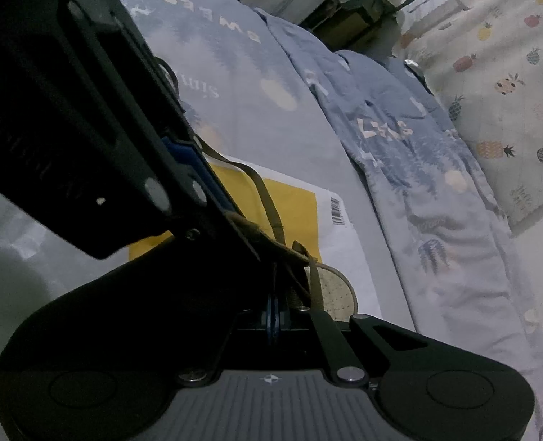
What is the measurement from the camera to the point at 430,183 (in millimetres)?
619

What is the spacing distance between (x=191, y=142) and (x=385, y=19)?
1.600 meters

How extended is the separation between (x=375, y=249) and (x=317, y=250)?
0.547ft

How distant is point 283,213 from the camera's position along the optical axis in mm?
264

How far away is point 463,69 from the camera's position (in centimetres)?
88.5

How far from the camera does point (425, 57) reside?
0.997 metres

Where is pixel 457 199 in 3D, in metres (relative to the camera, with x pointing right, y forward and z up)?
(0.503, 0.602, 0.062)

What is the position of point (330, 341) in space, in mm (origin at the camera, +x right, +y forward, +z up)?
(17, 70, -34)

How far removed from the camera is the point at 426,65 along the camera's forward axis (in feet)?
3.305

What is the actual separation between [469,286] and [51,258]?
0.746 meters

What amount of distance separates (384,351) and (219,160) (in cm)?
20.1

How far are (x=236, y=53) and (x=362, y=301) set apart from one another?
1.500ft

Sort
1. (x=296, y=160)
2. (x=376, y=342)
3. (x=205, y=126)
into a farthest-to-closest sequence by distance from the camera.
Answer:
(x=296, y=160) → (x=205, y=126) → (x=376, y=342)

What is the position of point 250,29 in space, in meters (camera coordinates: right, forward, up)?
(-0.053, 0.553, 0.483)

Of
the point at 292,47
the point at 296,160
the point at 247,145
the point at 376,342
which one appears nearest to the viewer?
the point at 376,342

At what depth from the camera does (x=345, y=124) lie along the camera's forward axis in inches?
22.77

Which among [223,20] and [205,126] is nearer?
[205,126]

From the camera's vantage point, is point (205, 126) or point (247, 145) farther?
point (247, 145)

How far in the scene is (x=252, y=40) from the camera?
20.35 inches

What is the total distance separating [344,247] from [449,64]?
1.278 metres

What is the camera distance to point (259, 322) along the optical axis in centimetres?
9.2

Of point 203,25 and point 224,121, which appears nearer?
point 224,121

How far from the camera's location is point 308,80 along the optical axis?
591 mm
